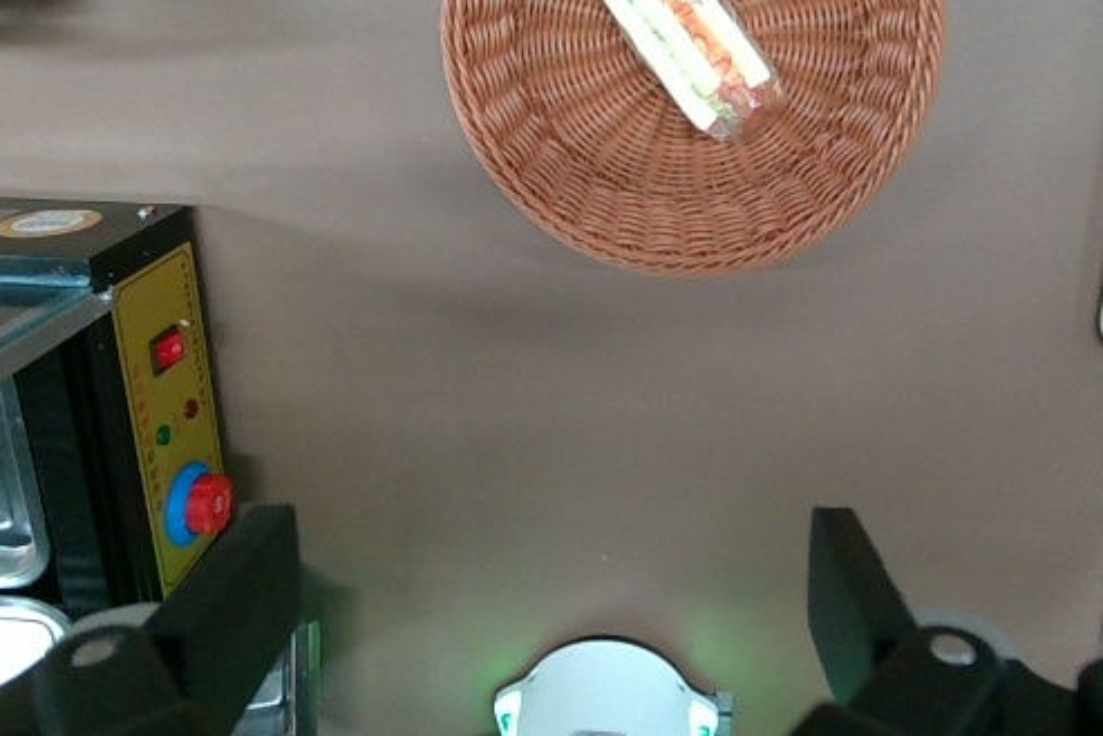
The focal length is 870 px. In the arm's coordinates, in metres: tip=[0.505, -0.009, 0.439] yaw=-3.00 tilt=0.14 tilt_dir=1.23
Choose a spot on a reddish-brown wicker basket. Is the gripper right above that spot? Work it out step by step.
Reddish-brown wicker basket: at (511, 121)
Going straight down, the gripper lands at: (644, 137)
Offset right in the picture: about -0.084 m
Offset up in the picture: about 0.014 m
Picture right, in the arm's axes = (cos(yaw), sin(yaw)) = (cos(-3.00), sin(-3.00)) = (-0.990, -0.141)
Picture up, in the arm's axes = (-sin(yaw), cos(yaw)) = (0.141, -0.990)
Move = offset right * picture right + offset up * picture up = -0.084 * (-0.990, -0.141) + 0.014 * (0.141, -0.990) = (0.085, -0.002) m
Goal = tip + move = (0.505, -0.009) + (0.085, -0.002) = (0.590, -0.011) m
Length of the move = sqrt(0.085^2 + (-0.002)^2) = 0.085 m
Lined up (within 0.02 m)? 0.085 >= 0.02, so no
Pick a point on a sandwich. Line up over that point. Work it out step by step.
Sandwich: at (681, 23)
Going straight down, the gripper lands at: (644, 137)
Offset right in the picture: about 0.024 m
Offset up in the picture: about 0.076 m
Picture right, in the arm's axes = (cos(yaw), sin(yaw)) = (cos(-3.00), sin(-3.00)) = (-0.990, -0.141)
Picture up, in the arm's axes = (-sin(yaw), cos(yaw)) = (0.141, -0.990)
Move = offset right * picture right + offset up * picture up = 0.024 * (-0.990, -0.141) + 0.076 * (0.141, -0.990) = (-0.013, -0.079) m
Goal = tip + move = (0.505, -0.009) + (-0.013, -0.079) = (0.492, -0.088) m
Length of the move = sqrt((-0.013)^2 + (-0.079)^2) = 0.080 m
Lined up already (within 0.02 m)? 0.080 >= 0.02, so no
